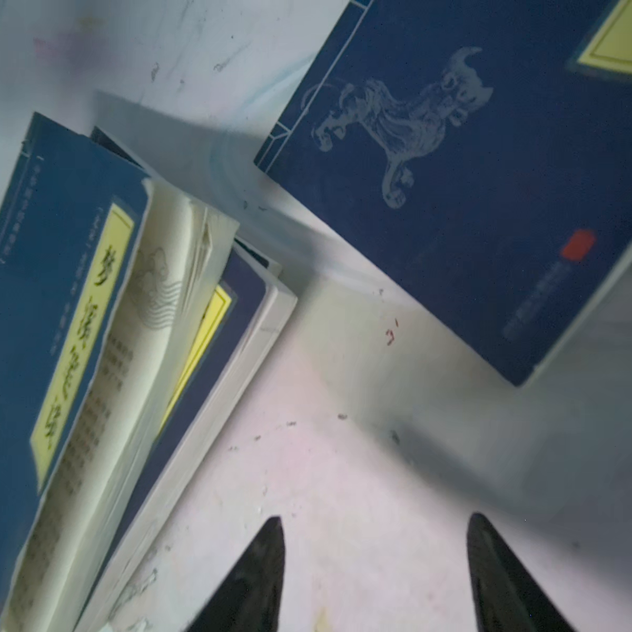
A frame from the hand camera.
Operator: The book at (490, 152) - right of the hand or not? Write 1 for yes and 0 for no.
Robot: 1
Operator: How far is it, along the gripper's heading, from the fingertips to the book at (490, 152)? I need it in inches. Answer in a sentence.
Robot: The axial distance from the jaws to the book at (490, 152) is 2.5in.
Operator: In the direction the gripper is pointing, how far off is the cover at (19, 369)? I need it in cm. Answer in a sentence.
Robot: Depth-wise, along the approach, the cover at (19, 369) lies in front of the fingers by 5.7cm.
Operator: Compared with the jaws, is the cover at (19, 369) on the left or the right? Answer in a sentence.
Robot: With respect to the fingers, the cover at (19, 369) is located on the left.
